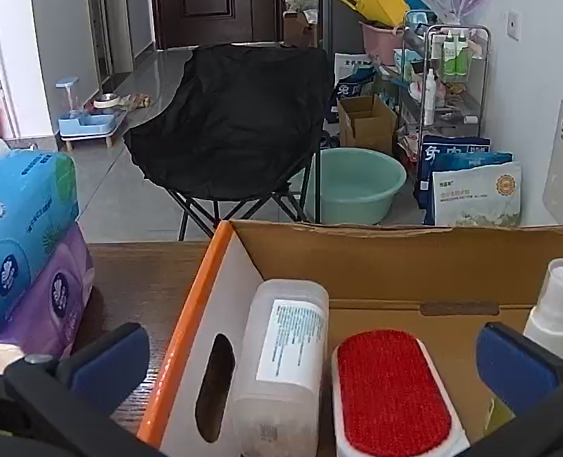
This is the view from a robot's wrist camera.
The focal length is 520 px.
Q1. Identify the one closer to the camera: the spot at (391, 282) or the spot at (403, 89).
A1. The spot at (391, 282)

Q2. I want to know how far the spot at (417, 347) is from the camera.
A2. 0.9 ft

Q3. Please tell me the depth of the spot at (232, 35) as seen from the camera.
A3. 14.0 ft

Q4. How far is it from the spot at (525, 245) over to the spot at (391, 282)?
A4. 0.3 ft

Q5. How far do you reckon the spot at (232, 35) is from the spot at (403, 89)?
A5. 8.8 ft

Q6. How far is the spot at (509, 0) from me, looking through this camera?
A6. 4.8 ft

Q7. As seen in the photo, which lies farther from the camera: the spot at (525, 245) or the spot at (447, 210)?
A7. The spot at (447, 210)

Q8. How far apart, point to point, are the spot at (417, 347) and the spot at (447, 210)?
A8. 4.3 ft

